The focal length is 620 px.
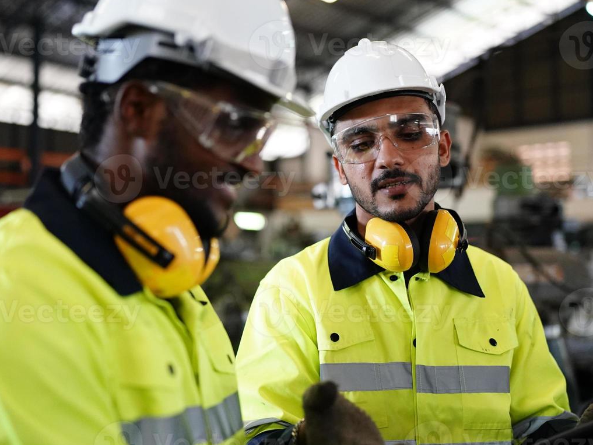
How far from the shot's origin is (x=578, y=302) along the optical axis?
6.00m

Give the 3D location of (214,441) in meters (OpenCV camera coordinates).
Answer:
(-0.16, 0.44, 1.28)

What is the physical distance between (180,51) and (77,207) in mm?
365

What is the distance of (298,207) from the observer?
46.1 feet

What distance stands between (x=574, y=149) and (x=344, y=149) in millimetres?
20080

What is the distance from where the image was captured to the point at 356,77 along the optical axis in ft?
7.19

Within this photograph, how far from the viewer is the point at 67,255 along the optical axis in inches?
43.2

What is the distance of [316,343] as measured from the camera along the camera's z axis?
2.02 meters

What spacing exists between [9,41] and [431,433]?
15.0 metres

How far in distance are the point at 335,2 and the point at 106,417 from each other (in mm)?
15124

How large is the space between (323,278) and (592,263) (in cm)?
556

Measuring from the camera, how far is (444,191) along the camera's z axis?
455cm

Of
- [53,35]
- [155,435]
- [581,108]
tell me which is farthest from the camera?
[581,108]

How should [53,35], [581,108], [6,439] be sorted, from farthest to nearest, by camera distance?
[581,108] → [53,35] → [6,439]

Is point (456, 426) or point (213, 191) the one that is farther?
point (456, 426)

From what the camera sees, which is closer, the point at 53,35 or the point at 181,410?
the point at 181,410

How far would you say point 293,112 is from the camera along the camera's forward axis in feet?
5.23

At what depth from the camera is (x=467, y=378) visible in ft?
6.46

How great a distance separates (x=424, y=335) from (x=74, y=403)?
4.07ft

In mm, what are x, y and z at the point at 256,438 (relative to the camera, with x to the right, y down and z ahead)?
(-110, 604, 1764)

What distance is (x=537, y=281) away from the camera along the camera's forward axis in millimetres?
5554

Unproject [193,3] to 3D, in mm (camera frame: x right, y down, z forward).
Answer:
(-217, -461, 1293)

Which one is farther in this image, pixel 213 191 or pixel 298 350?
pixel 298 350
